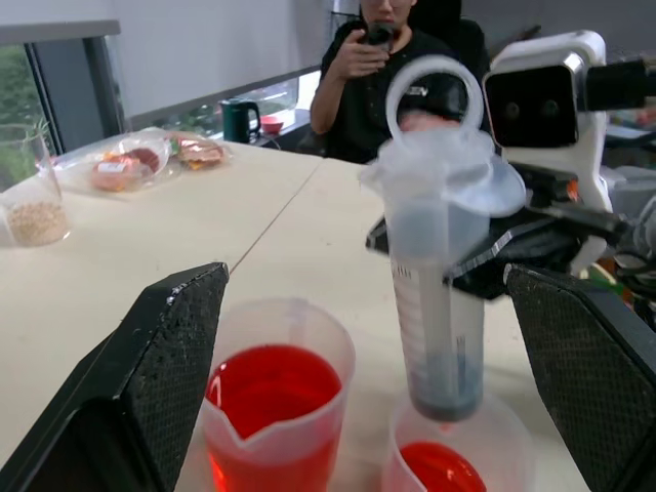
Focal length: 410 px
**Question:** please estimate depth for the spot at pixel 606,196
Round it. Spell it out.
**Answer:** Nineteen centimetres

**Question:** Distance from camera: which is greater, the spot at pixel 137,155 or the spot at pixel 53,128?
**Answer:** The spot at pixel 53,128

**Question:** What's the distance from my viewpoint to the spot at pixel 157,198? Round it. Spell it out.
**Answer:** Fifty-eight centimetres

**Question:** Can you estimate how far the spot at pixel 606,196 is from the spot at pixel 64,168? Round it. Spell it out.
**Answer:** Sixty-five centimetres

**Question:** The spot at pixel 623,275 closer than the spot at pixel 64,168?
**Answer:** Yes

**Question:** Under 67 centimetres from the camera, the spot at pixel 21,189?
**Answer:** Yes

**Question:** What is the direct line distance between the spot at pixel 157,198 and the spot at pixel 137,155? Round it. Spell it out.
**Answer:** Nine centimetres

